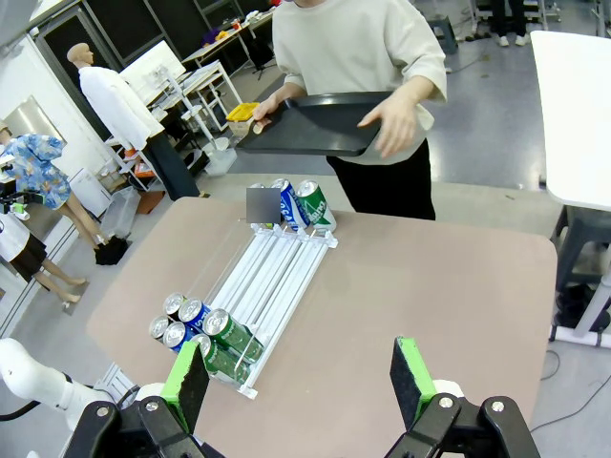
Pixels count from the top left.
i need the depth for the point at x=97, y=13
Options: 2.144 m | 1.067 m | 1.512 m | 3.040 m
3.040 m

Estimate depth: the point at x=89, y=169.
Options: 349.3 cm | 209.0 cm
349.3 cm

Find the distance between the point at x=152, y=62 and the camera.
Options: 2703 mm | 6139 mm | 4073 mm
2703 mm

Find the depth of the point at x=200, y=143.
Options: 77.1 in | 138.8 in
138.8 in

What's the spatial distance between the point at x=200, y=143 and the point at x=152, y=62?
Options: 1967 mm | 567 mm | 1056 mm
1056 mm

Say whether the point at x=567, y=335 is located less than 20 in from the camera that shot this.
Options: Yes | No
No

